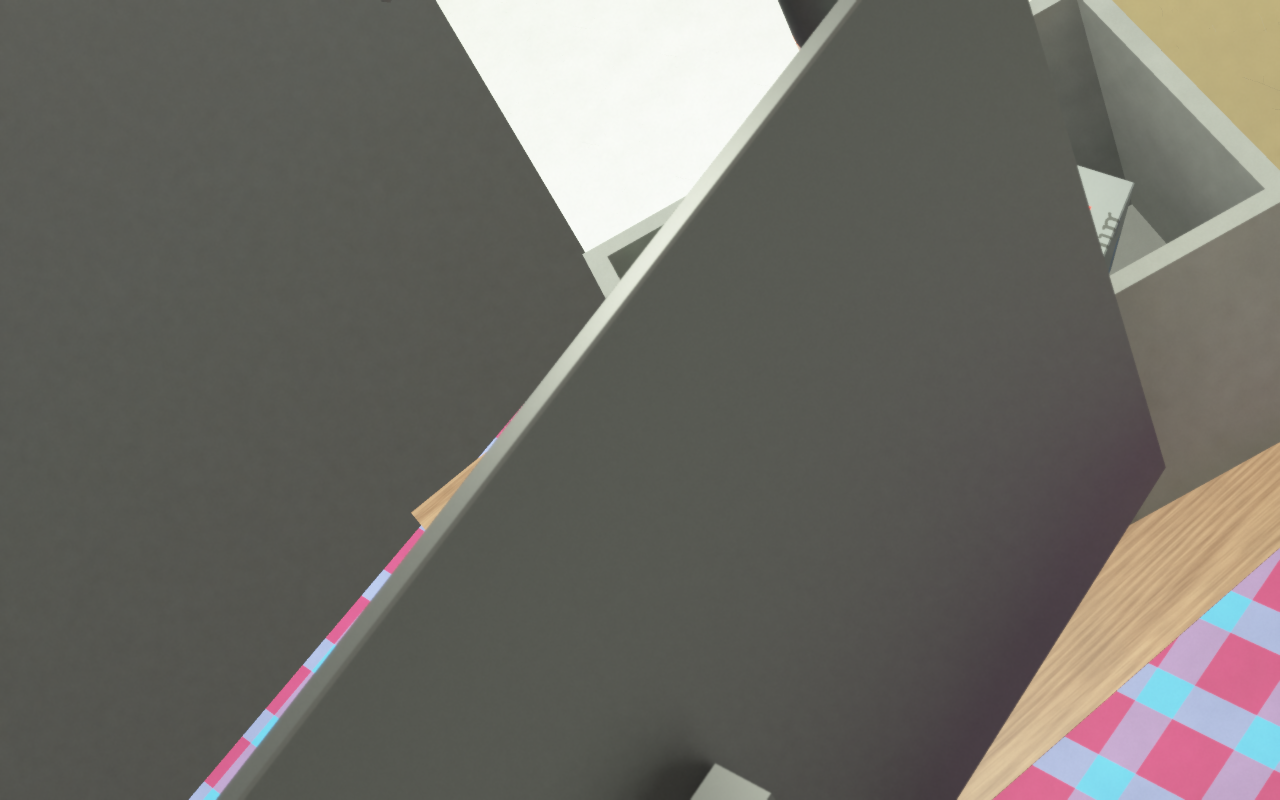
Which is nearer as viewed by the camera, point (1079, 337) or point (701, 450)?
point (701, 450)

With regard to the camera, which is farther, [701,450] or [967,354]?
[967,354]

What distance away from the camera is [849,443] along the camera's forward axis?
2.279 feet

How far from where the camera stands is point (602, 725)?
633mm

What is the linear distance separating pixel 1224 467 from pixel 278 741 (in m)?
0.627

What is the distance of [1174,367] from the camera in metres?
0.939

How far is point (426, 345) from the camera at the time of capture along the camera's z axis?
1586 millimetres

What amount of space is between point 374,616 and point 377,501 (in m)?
1.076

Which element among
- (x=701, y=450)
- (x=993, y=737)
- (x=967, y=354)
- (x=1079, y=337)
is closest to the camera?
(x=701, y=450)

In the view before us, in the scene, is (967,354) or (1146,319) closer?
(967,354)

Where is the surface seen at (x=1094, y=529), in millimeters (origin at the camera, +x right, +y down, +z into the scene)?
(202, 58, 872)

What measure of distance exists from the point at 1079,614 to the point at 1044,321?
26.4 cm

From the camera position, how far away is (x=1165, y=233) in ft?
3.609

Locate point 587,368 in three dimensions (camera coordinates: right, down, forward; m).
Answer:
(-0.015, -0.009, 0.573)

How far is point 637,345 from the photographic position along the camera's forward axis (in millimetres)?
587

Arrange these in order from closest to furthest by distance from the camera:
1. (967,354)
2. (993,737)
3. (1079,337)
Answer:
(967,354) → (1079,337) → (993,737)

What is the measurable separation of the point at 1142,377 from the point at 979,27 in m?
0.310

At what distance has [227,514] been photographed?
1495 mm

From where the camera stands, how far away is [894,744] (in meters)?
0.790

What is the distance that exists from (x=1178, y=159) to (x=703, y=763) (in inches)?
18.62

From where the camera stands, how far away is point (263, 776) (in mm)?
523

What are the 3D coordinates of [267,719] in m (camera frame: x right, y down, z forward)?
(-0.218, 0.187, 1.148)

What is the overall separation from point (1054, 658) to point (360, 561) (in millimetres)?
770
